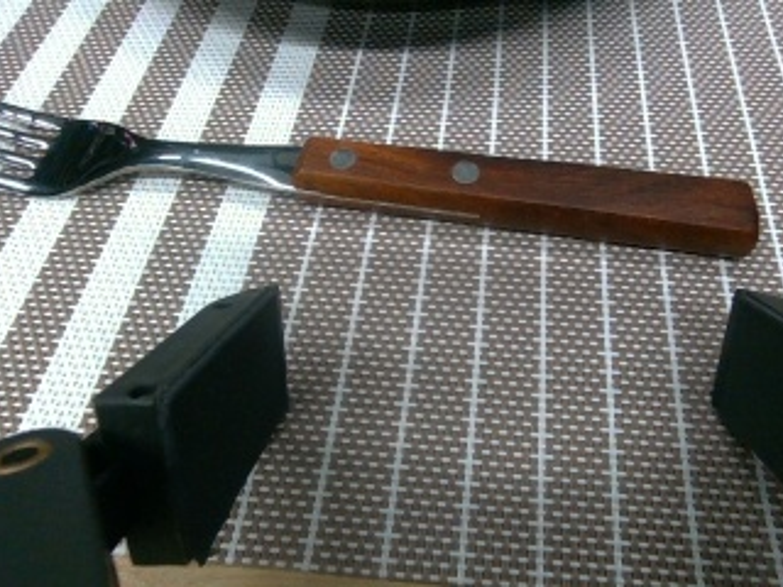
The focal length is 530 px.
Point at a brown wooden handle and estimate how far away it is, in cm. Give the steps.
Pixel: (644, 209)
Edges: (297, 173), (757, 221)
Size in the image = √((757 - 297)² + (221 - 173)²) = 462 px
Physical size ≈ 9.7 cm
Distance = focal length × physical size / size in the image = 530 × 9.7 / 462 = 11.1 cm
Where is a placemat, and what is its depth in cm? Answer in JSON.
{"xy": [502, 451], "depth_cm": 9.6}
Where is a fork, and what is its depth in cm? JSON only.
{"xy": [35, 152], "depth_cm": 12.9}
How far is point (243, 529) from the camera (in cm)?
9.0
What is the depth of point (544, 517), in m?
0.090
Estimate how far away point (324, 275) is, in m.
0.113
